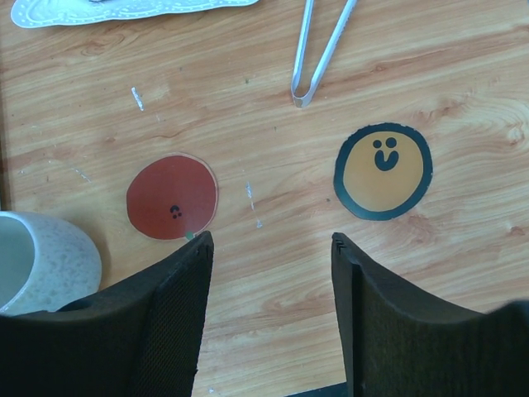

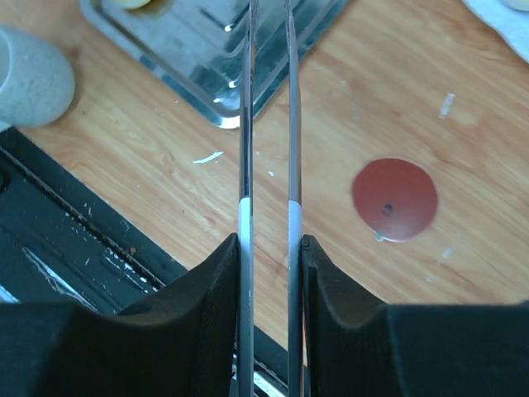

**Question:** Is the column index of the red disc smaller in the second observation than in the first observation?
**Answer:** no

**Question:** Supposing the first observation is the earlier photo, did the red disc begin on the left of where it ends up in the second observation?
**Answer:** yes

